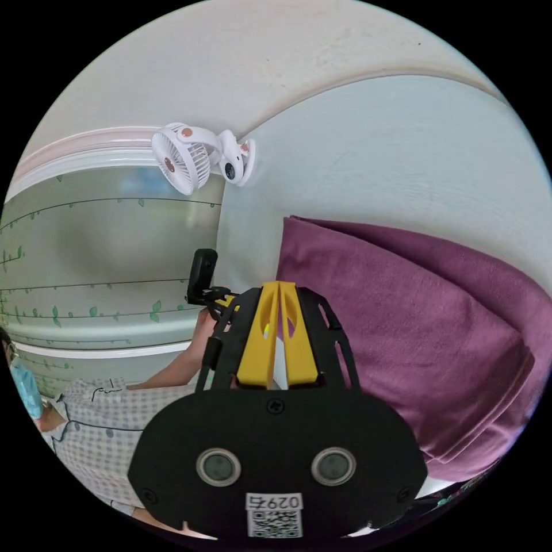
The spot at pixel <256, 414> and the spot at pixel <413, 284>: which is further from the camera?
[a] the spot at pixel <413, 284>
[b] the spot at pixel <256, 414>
a

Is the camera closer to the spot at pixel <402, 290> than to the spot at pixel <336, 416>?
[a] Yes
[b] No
b

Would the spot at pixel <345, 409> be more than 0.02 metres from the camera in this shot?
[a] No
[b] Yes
b

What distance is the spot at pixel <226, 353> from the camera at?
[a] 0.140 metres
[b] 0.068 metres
b

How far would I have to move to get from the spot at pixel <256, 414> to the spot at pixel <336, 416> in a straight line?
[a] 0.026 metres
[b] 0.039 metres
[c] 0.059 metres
a

